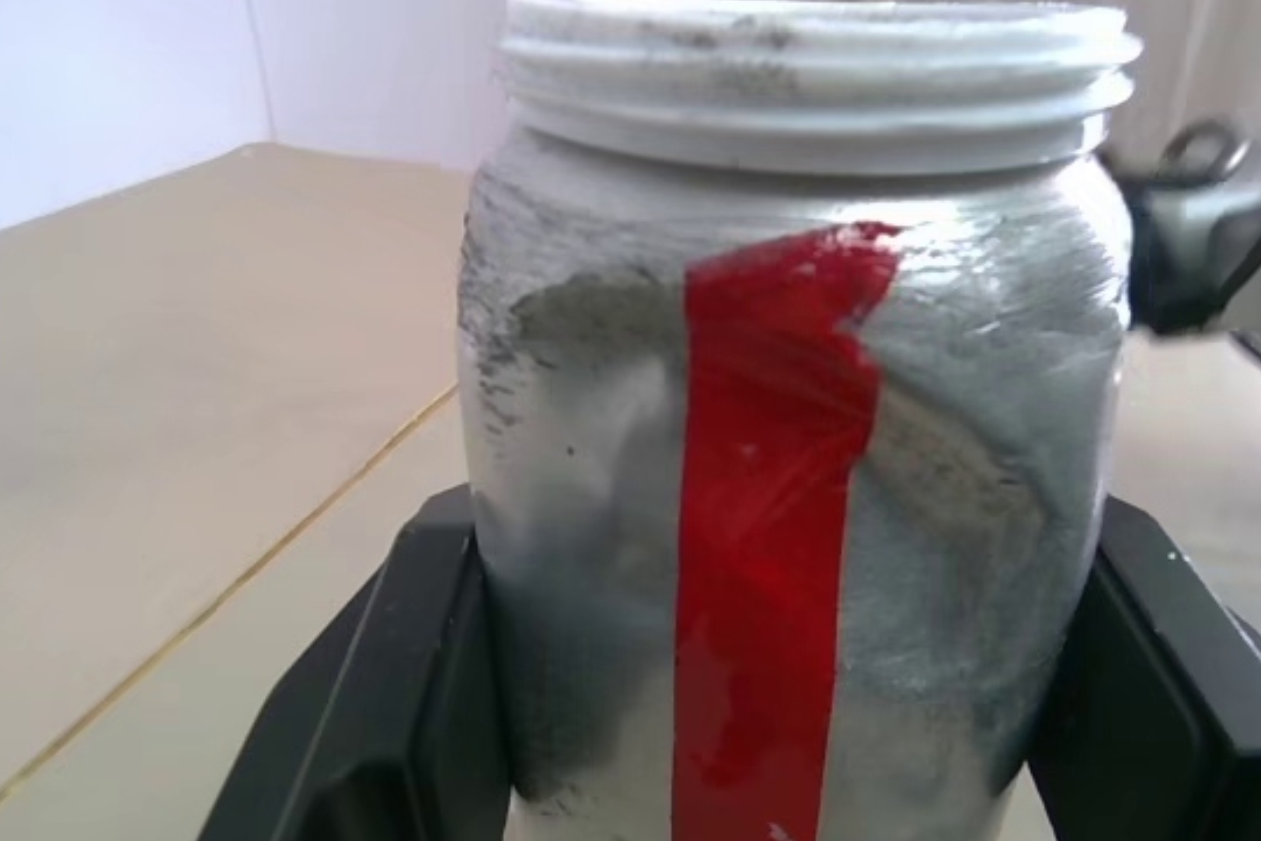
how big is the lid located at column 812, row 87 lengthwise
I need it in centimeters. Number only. 4.2
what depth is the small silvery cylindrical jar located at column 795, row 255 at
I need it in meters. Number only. 0.056
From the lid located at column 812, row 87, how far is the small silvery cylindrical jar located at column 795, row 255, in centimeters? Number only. 1.0
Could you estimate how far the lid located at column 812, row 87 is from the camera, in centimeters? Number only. 5.4
